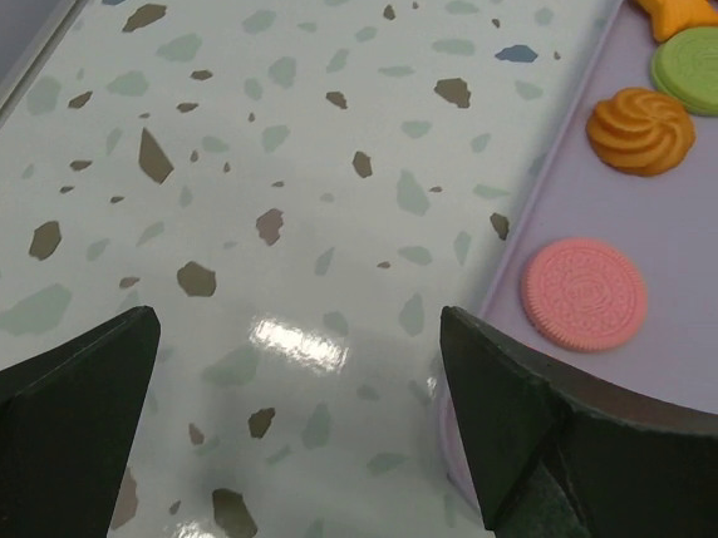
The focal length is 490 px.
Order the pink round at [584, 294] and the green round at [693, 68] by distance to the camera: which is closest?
the pink round
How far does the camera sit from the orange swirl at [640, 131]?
19.7 centimetres
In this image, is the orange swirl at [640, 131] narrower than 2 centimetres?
no
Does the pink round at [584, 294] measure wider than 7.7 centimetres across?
no
